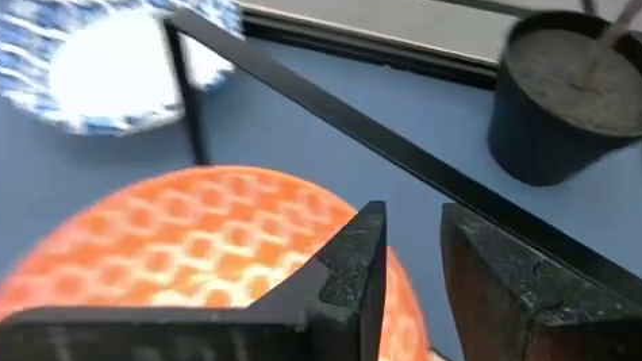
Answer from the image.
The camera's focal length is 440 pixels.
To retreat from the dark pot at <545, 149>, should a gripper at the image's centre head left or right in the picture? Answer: left
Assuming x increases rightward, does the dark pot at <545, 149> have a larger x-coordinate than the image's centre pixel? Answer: yes
